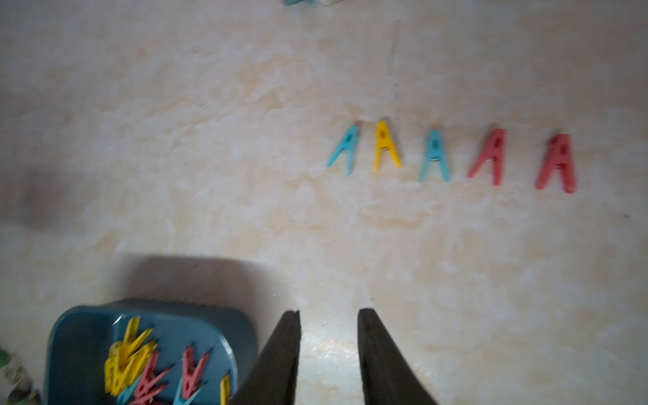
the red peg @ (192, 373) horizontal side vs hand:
left
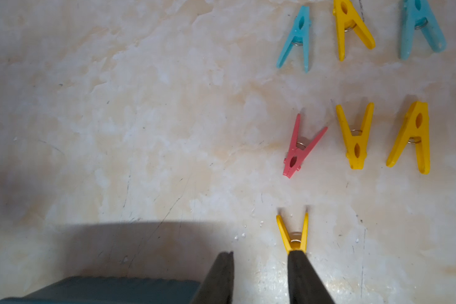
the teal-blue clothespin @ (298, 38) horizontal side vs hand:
right
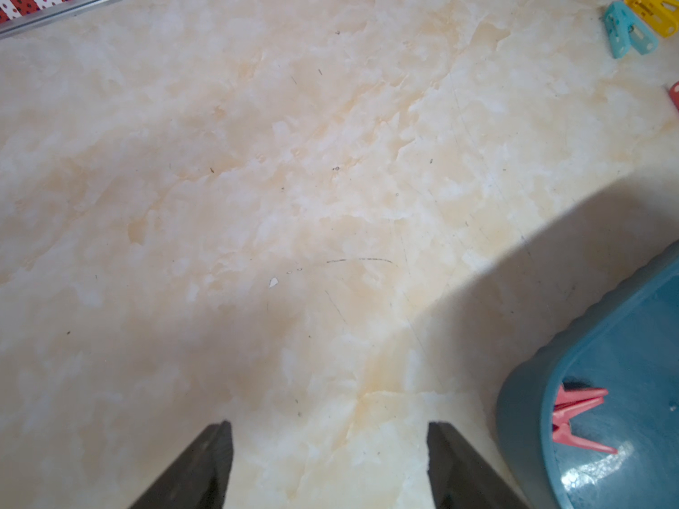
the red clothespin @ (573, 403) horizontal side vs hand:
right
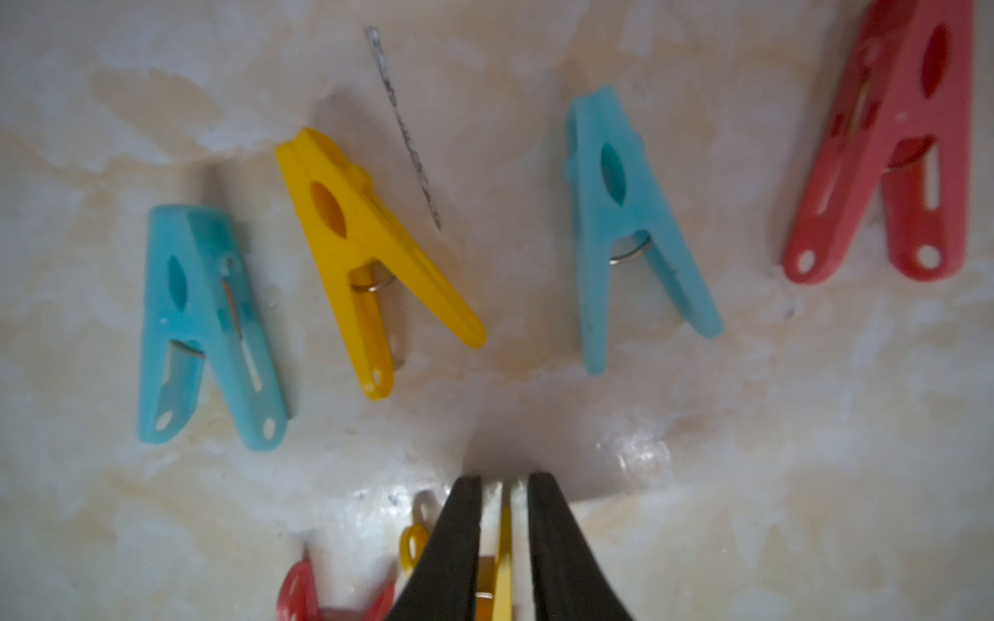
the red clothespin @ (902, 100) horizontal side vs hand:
right
